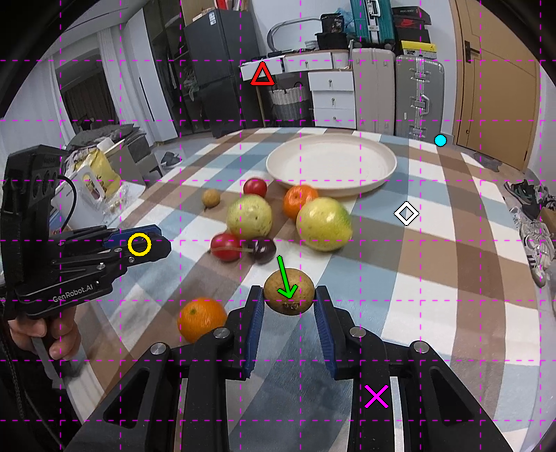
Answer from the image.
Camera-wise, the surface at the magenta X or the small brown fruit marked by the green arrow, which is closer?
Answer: The surface at the magenta X.
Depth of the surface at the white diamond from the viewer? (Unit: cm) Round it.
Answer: 22 centimetres.
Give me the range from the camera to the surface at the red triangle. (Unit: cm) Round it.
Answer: 133 centimetres.
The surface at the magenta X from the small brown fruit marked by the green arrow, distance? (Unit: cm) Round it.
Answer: 7 centimetres.
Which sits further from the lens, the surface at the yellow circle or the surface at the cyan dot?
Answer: The surface at the cyan dot.
